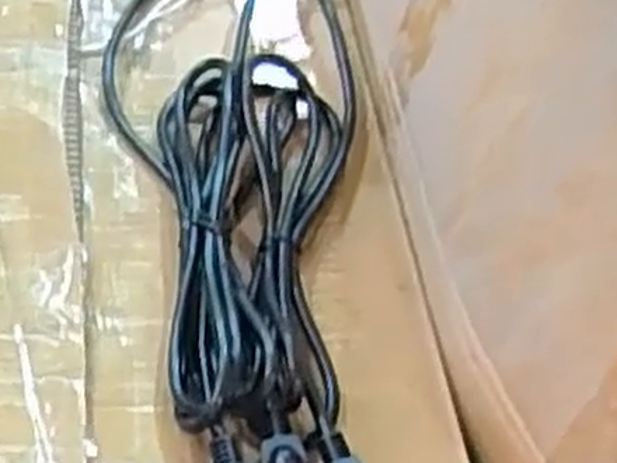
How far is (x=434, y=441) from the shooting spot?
1.582 ft

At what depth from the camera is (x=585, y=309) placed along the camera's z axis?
0.43 metres

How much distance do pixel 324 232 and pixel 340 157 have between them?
0.157 ft

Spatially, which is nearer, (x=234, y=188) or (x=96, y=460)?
(x=96, y=460)

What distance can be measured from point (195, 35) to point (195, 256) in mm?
197

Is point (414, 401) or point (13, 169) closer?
point (414, 401)

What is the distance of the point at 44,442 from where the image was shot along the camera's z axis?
0.45m

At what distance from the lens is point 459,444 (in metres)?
0.49

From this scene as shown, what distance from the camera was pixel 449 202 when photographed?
0.53m

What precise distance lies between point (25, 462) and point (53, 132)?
0.703 feet

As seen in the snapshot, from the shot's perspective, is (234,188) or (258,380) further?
(234,188)

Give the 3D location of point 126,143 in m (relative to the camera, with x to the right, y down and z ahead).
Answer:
(-0.103, -0.050, 0.597)

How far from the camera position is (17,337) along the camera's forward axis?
19.12 inches

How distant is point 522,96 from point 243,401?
0.17 metres

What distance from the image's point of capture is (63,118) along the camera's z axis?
1.964 ft

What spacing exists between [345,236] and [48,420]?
19.4 cm

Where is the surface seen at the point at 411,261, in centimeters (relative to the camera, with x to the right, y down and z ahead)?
(4.9, 1.6, 54.6)

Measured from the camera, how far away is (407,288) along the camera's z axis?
532 millimetres

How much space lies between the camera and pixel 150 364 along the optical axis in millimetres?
495

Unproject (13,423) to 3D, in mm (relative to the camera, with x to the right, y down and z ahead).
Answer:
(-130, 84, 449)

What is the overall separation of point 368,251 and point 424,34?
111 millimetres
